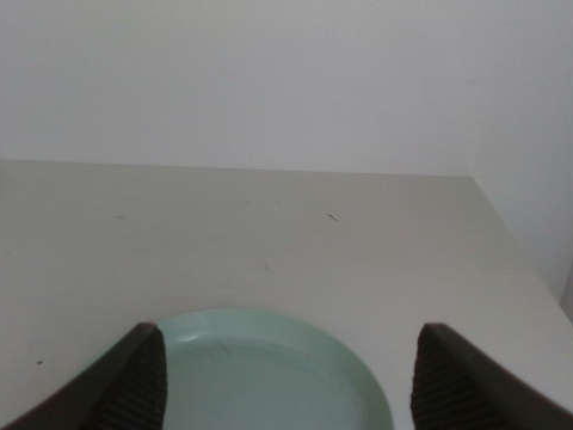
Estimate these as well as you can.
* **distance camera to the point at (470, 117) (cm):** 63.2
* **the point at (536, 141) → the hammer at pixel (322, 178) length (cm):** can't see any hammer
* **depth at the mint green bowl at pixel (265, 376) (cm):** 33.8
